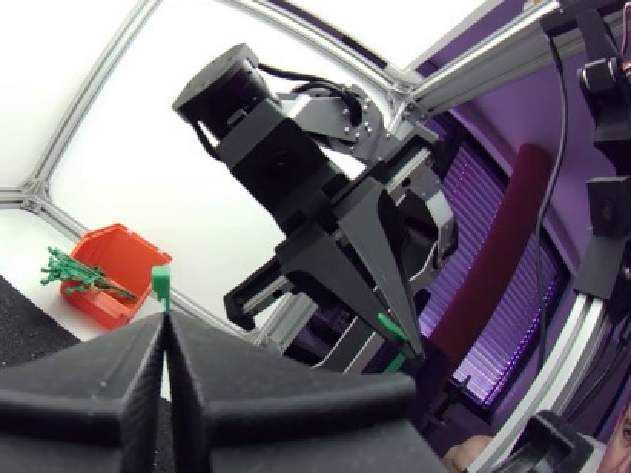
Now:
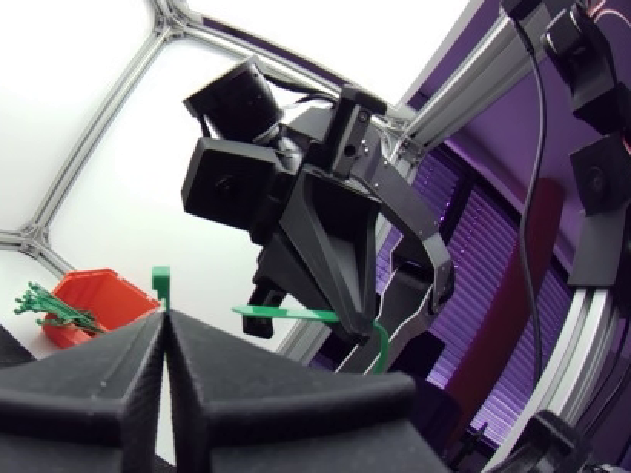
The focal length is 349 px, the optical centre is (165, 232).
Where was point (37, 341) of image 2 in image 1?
[59, 306]
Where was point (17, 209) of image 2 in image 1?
[16, 166]
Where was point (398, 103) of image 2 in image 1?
[405, 68]
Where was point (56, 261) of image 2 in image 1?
[58, 216]
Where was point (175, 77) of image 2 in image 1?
[179, 26]
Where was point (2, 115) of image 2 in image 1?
[3, 71]
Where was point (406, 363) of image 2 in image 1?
hidden
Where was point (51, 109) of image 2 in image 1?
[52, 61]
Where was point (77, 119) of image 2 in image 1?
[77, 69]
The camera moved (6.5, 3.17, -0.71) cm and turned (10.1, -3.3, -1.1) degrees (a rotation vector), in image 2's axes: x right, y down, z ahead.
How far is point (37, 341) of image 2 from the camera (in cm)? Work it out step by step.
Same point in image 1: (59, 306)
Lens distortion: too large to triangulate
Estimated depth ≈ 54.4 cm
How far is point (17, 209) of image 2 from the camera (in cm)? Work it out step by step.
Same point in image 1: (16, 166)
Lens distortion: too large to triangulate
Estimated depth ≈ 84.8 cm
